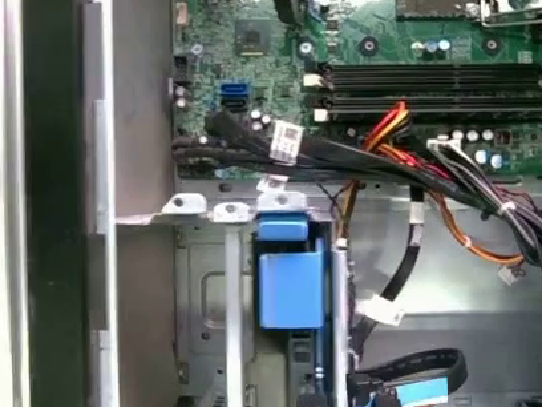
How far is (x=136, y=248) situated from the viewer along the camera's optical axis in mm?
268

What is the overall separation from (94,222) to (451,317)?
0.239 meters

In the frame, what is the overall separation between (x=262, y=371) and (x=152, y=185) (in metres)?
0.136

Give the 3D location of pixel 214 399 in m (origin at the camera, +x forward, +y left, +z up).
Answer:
(0.328, 0.034, -0.121)

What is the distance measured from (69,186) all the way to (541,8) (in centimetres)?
27.3

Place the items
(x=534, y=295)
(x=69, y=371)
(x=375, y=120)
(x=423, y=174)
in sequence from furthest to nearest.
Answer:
(x=534, y=295) > (x=375, y=120) > (x=423, y=174) > (x=69, y=371)

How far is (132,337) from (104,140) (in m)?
0.113

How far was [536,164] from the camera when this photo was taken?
1.010 feet

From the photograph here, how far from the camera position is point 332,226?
7.68 inches

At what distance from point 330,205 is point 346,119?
5.9 cm

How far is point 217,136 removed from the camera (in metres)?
0.291

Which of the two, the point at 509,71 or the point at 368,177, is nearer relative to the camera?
the point at 368,177

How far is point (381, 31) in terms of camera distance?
0.316m

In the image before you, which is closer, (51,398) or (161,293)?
(51,398)

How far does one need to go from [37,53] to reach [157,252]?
15.1 cm

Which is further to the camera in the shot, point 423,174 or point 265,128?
point 265,128

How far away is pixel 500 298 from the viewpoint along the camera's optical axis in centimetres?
32.6

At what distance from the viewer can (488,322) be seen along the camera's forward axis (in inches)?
12.87

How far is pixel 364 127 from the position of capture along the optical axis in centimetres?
31.2

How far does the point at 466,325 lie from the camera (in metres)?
0.328

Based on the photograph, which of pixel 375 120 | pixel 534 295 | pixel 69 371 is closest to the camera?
pixel 69 371

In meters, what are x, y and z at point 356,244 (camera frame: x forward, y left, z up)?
(0.334, -0.055, -0.026)

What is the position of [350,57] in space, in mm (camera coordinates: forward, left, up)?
(318, -48, 88)
